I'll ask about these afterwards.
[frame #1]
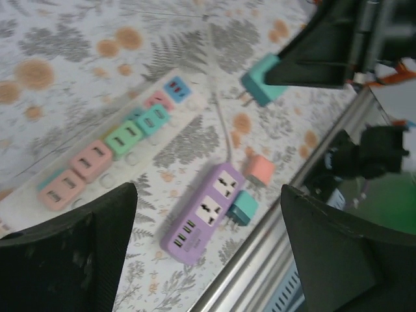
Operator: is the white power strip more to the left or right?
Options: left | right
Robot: left
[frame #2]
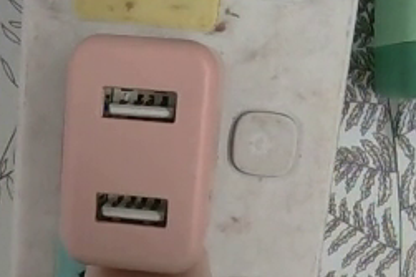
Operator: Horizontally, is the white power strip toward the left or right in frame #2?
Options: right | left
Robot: right
